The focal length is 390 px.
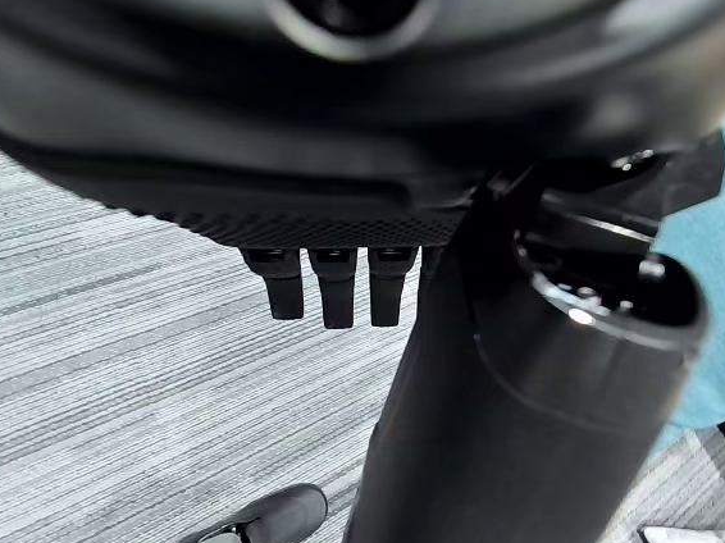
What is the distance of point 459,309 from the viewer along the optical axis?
7.0 centimetres

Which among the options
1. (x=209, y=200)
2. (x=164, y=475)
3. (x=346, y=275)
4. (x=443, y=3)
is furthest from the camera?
(x=164, y=475)

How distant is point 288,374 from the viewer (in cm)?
59.9

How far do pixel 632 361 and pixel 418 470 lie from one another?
0.045m

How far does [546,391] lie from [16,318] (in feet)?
2.272

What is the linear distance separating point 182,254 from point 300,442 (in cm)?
34.2

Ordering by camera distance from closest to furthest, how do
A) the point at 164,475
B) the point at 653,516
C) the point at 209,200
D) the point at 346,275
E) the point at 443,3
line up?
the point at 443,3 → the point at 209,200 → the point at 346,275 → the point at 164,475 → the point at 653,516

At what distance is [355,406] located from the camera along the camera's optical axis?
2.002 feet

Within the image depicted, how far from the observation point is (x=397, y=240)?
0.096m

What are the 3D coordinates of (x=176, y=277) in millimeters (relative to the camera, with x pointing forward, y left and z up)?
(607, 284, -10)

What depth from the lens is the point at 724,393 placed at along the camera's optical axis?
21.84 inches

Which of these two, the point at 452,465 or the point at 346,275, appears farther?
the point at 346,275

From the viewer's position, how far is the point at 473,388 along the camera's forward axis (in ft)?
0.216

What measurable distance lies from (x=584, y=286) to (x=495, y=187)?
0.078 ft

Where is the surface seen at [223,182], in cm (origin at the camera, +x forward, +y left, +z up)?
(6.3, 2.2, 1.4)

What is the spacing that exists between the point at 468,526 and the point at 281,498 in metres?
0.539

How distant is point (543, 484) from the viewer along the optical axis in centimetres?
6.2

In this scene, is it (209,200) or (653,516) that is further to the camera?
(653,516)

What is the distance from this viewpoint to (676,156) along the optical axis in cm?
5.8

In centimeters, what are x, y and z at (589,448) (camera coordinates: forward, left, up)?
(5.9, -3.6, -2.8)

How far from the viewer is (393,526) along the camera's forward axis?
8.4 centimetres

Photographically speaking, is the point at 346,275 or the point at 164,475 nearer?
the point at 346,275

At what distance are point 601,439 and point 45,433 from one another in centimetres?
65.8
